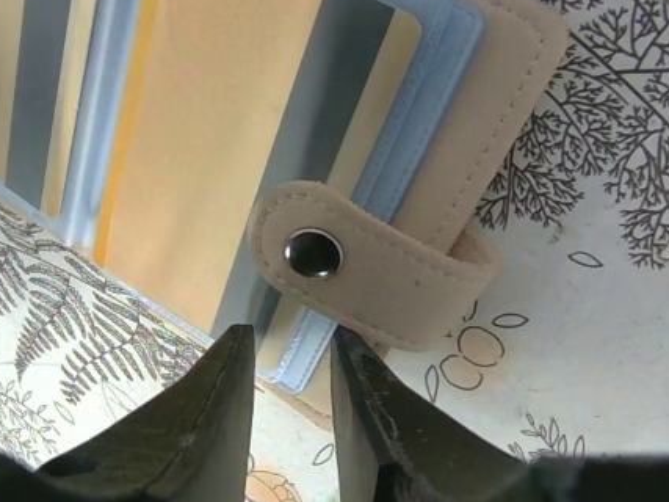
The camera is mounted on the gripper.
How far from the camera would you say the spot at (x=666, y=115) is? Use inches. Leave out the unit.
4.4
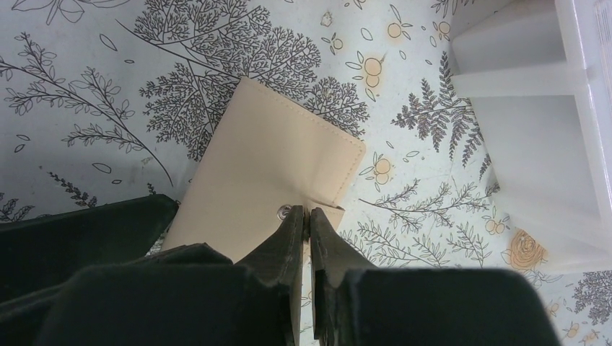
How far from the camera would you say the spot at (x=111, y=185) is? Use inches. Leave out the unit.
6.2
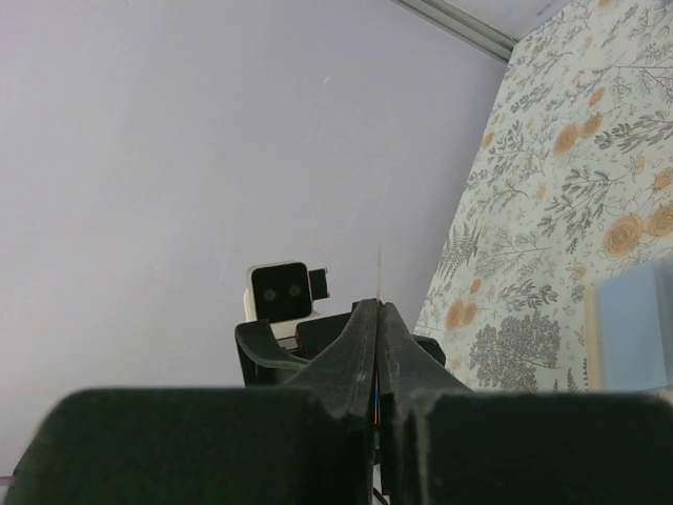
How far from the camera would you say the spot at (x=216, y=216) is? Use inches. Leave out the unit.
28.4
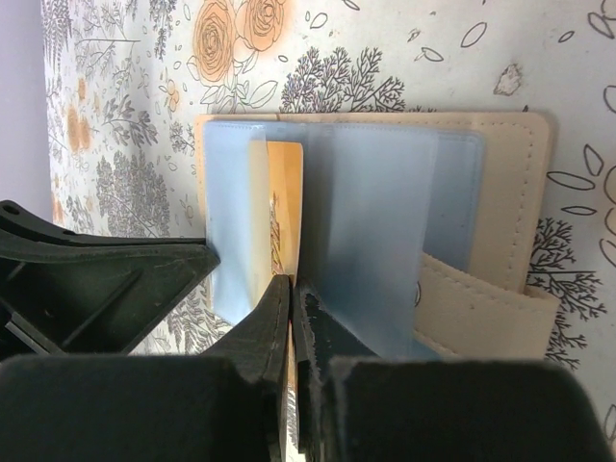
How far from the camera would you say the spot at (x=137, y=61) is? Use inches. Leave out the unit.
10.5
